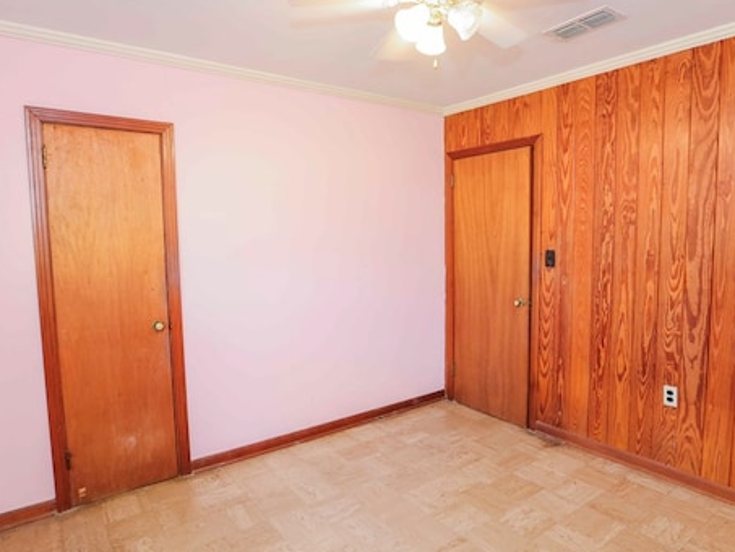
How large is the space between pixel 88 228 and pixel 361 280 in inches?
70.2

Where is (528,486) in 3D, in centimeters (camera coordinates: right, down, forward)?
(91, 119, 264)

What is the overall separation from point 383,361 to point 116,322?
6.28 feet

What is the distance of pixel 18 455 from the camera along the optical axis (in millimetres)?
2314

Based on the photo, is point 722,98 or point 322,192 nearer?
point 722,98

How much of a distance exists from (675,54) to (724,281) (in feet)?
4.07

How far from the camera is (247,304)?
2.95m

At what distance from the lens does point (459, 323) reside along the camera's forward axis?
154 inches

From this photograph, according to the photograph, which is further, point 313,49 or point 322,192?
point 322,192

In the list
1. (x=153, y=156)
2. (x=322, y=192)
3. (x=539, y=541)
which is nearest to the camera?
(x=539, y=541)

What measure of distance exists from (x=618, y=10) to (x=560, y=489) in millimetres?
2439

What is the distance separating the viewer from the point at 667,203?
2.61 meters

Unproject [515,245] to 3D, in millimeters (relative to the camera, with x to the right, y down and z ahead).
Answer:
(1077, -219, 3403)

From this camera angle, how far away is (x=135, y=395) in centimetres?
260

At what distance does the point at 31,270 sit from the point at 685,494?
3584 millimetres

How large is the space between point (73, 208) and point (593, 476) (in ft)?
10.5

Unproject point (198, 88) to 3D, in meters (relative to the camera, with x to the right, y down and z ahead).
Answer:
(-0.98, -1.08, 2.70)

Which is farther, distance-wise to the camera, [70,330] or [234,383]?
[234,383]

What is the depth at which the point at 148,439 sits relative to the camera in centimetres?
265

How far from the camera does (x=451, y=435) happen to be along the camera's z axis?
331 cm

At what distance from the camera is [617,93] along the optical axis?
2777mm

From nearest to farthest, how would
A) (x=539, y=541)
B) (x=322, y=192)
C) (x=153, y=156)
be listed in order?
(x=539, y=541)
(x=153, y=156)
(x=322, y=192)

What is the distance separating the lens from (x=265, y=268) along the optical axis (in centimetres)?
301
